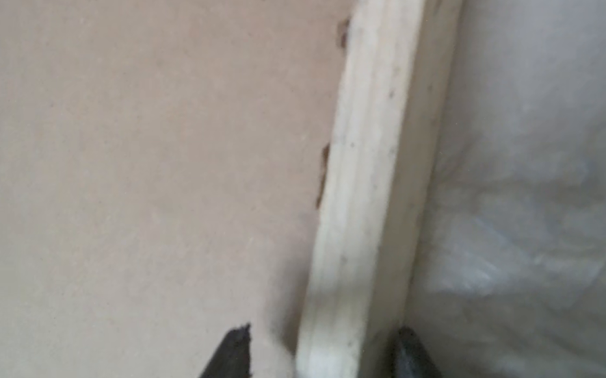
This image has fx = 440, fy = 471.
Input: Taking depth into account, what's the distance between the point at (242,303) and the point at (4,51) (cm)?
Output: around 16 centimeters
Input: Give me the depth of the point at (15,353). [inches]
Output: around 8 inches
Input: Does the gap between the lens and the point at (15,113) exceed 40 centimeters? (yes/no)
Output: no
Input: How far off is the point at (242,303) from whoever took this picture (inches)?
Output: around 5 inches
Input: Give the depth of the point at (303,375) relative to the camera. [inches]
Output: around 4 inches
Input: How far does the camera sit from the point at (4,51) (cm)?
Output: around 20 centimeters
